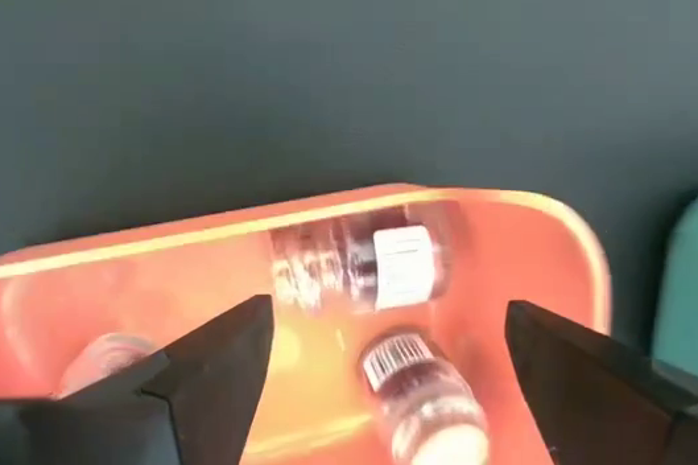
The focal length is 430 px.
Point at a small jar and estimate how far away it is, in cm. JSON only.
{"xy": [429, 414], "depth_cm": 13.4}
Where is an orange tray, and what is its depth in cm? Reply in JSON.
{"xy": [143, 282], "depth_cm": 15.7}
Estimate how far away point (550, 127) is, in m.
0.18
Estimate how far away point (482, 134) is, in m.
0.17
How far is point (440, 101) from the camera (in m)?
0.16
